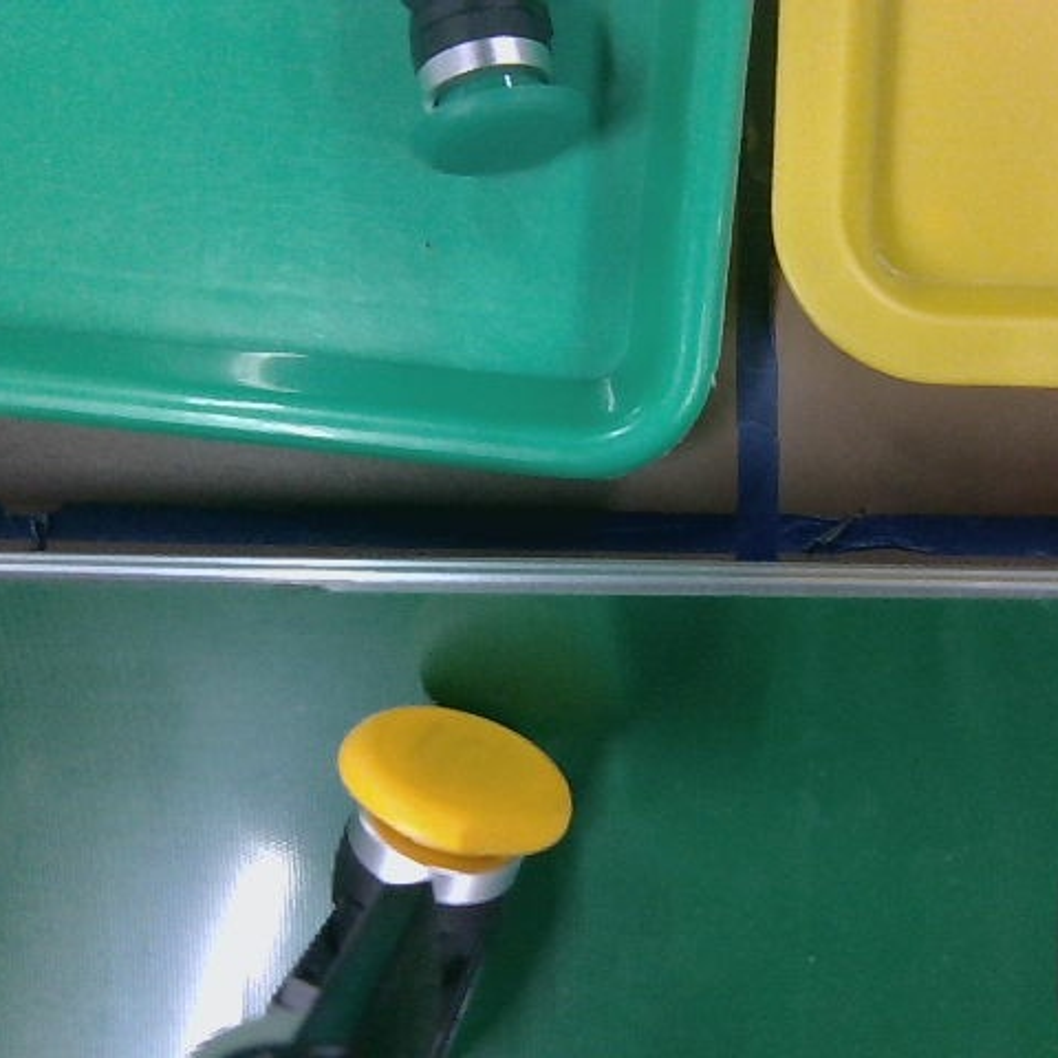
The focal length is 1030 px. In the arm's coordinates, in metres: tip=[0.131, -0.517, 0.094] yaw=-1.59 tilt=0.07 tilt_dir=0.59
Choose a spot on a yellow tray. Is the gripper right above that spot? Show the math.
Yellow tray: pixel (1050, 192)
Going straight down, the gripper lands at: (736, 833)
Offset right in the image ≈ 0.076 m
Offset up in the image ≈ 0.128 m
Image right, in the arm's axes = (cos(yaw), sin(yaw)) = (cos(-1.59), sin(-1.59)) = (-0.019, -1.000)
Image up, in the arm's axes = (-sin(yaw), cos(yaw)) = (1.000, -0.019)
Move = offset right × image right + offset up × image up = 0.076 × (-0.019, -1.000) + 0.128 × (1.000, -0.019) = (0.127, -0.078) m
Goal = tip + move = (0.131, -0.517) + (0.127, -0.078) = (0.258, -0.595) m
Length of the move = √(0.127² + (-0.078)²) = 0.149 m
Lined up (within 0.02 m)? 0.149 ≥ 0.02, so no
